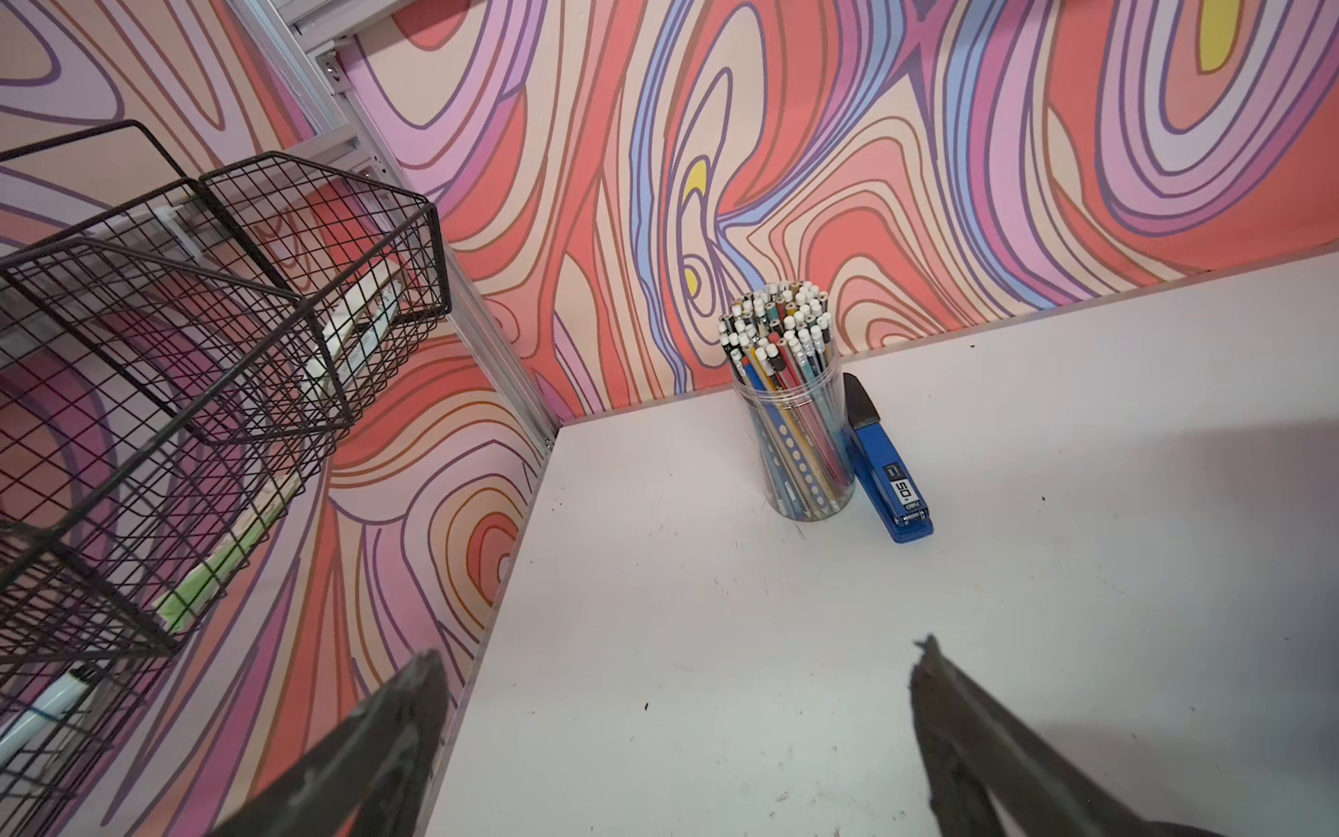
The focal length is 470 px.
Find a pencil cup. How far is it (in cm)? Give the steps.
Location: (797, 416)
Edge pixels: (760, 453), (843, 431)
Apparent size = sqrt((843 - 760)**2 + (453 - 431)**2) = 86 px
Actual size ~ 6.9 cm
Distance = focal length * actual size / apparent size = 470 * 6.9 / 86 = 37.7 cm
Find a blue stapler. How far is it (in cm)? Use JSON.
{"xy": [881, 469], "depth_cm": 39.5}
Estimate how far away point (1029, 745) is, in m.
0.070
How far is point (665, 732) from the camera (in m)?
0.349
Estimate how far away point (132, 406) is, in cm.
26.3
